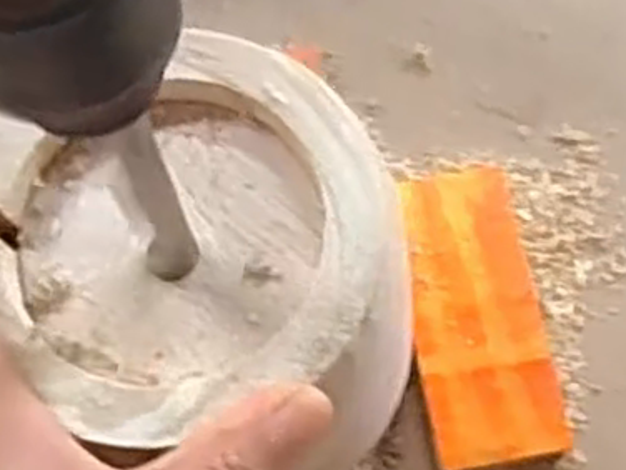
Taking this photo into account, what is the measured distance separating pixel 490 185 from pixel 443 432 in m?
0.098

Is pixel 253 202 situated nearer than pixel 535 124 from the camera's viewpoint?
Yes

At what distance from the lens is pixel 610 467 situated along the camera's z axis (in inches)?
16.57

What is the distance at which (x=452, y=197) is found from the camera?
439mm

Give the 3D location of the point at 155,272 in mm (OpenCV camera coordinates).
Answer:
(-45, 11, 327)

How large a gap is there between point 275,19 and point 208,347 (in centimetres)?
19.8

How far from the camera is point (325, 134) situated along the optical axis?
32.3 cm

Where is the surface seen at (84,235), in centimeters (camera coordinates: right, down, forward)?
(-6.6, 0.0, 33.5)

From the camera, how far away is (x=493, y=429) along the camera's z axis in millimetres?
408

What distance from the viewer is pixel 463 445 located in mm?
406

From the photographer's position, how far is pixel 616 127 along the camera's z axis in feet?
1.520

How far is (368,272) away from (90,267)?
0.270ft

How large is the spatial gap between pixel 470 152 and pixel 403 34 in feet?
0.196

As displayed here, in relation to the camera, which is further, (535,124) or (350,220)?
(535,124)

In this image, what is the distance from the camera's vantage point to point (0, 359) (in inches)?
11.59

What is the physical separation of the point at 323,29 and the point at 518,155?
0.097 metres

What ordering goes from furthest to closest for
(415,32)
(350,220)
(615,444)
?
(415,32) > (615,444) > (350,220)

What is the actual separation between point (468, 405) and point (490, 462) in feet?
0.071

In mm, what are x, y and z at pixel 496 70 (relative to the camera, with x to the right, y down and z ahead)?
(77, -69, 475)

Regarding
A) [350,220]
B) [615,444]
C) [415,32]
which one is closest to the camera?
[350,220]

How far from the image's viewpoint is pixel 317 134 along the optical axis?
1.062 feet

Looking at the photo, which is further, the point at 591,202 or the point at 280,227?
the point at 591,202

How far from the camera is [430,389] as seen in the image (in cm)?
41.5
